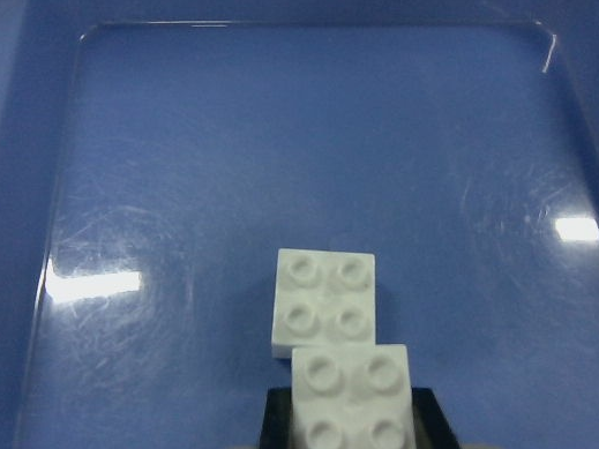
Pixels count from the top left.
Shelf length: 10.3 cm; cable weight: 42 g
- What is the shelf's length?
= 10.3 cm
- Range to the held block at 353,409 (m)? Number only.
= 0.138
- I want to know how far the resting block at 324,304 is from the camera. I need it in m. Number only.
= 0.166
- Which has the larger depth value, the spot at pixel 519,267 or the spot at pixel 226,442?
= spot at pixel 519,267
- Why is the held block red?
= It isn't red; it's white.
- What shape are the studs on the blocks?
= Round
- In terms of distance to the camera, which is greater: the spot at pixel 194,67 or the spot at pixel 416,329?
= spot at pixel 194,67
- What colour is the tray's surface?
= Blue
